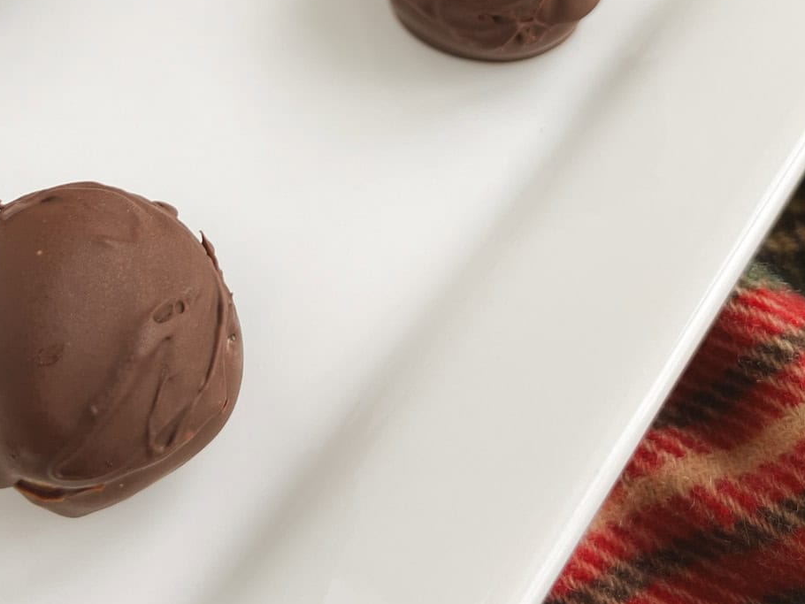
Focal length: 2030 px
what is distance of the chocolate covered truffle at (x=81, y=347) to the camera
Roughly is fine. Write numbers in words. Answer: One hundred ninety-two millimetres
